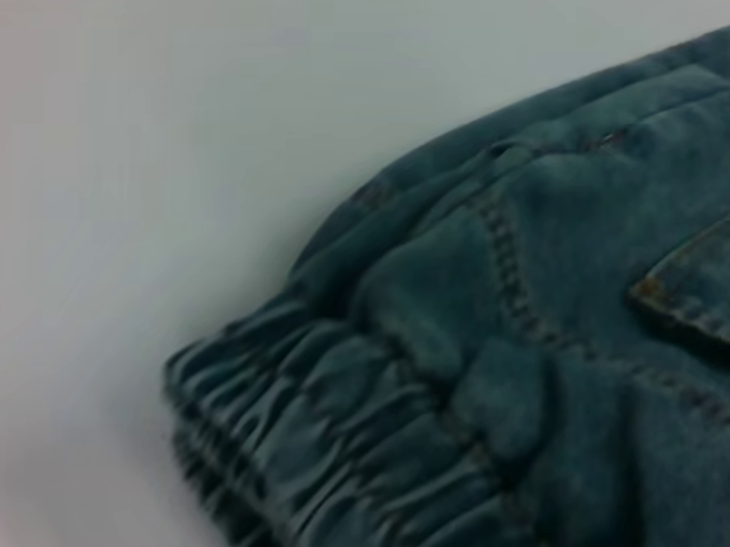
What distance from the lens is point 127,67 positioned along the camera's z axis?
0.31 meters

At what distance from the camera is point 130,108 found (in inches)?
11.77

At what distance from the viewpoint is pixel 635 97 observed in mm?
328

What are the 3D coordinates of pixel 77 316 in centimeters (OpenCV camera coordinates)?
(-7.9, 1.2, 25.1)

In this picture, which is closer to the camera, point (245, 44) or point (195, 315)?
point (195, 315)

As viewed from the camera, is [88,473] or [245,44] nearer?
[88,473]

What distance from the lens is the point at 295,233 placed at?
28.2 centimetres

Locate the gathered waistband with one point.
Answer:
(349,491)

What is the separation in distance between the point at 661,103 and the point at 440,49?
0.08 m

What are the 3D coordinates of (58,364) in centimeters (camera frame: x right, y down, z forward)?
(-8.1, 2.4, 24.1)

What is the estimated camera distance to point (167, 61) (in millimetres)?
315

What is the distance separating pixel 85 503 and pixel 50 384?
3.5 centimetres

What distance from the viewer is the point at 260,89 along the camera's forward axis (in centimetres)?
31.5

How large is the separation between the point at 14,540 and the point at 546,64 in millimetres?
248

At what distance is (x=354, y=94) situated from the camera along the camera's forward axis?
1.059 feet

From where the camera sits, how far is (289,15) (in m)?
0.34

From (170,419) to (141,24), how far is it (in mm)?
153

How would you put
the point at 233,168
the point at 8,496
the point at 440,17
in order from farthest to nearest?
the point at 440,17 > the point at 233,168 > the point at 8,496
